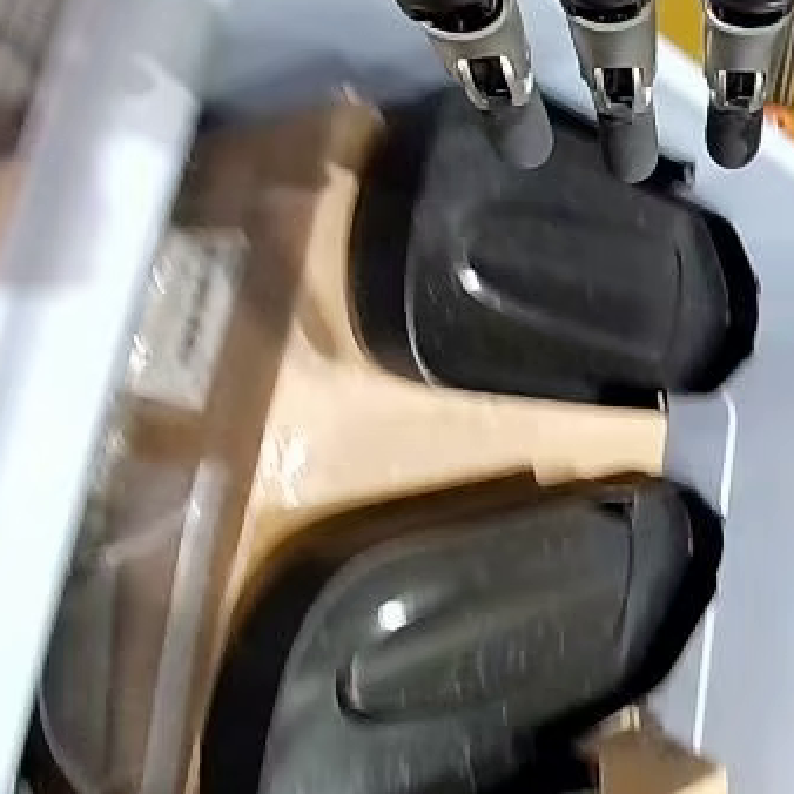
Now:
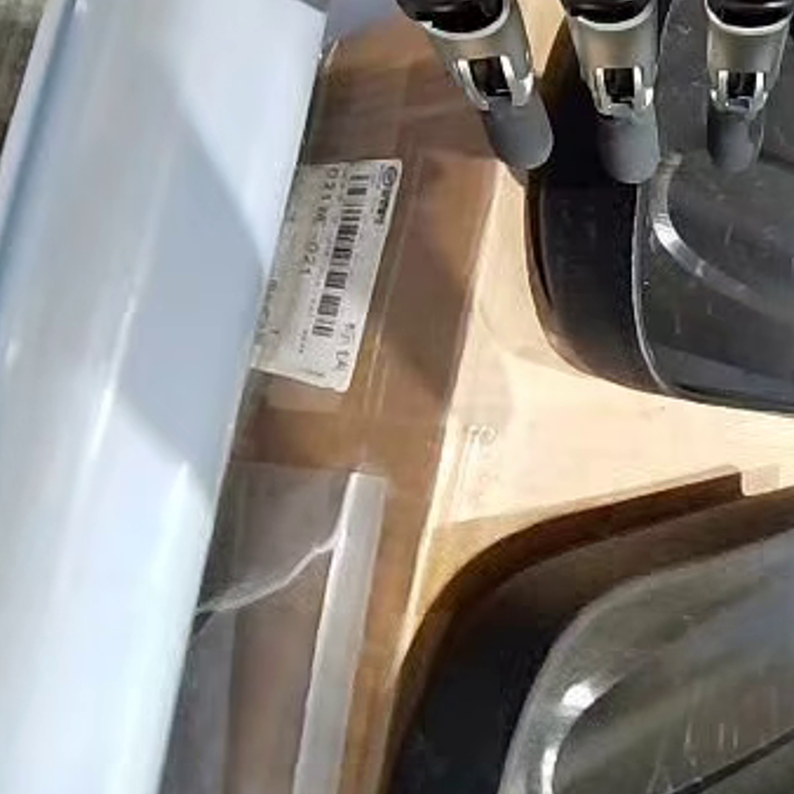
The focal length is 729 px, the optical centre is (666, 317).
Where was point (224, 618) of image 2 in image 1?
[109, 572]
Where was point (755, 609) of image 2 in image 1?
[544, 564]
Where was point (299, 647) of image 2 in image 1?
[162, 590]
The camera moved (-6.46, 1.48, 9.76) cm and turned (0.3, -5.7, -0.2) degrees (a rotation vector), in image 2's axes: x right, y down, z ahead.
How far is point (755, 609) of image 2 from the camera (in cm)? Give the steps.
Match in image 1: (544, 564)
Lens distortion: small
Without the rotation = (544, 564) rotated by (-0.3, 5.7, 0.2) degrees = (617, 565)
Shift in x = 617 - 755 = -138 px
Pixels from centre = 617 - 666 = -49 px
Depth = (focal length * move right - pixels from centre * move ahead) / shift = (729 * (-6.46) - (-49) * 9.76) / (-138) = (-4709.34 - (-478.24)) / (-138) = -4231.1 / (-138) = 30.7 cm
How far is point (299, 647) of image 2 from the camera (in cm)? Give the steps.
Match in image 1: (162, 590)
Lens distortion: small
Without the rotation = (162, 590) rotated by (-0.3, 5.7, 0.2) degrees = (261, 576)
Shift in y = 576 - 647 = -71 px
Pixels from centre = 576 - 317 = 259 px
Depth = (focal length * move down - pixels from centre * move ahead) / shift = (729 * 1.48 - 259 * 9.76) / (-71) = (1078.92 - 2527.84) / (-71) = -1448.92 / (-71) = 20.4 cm
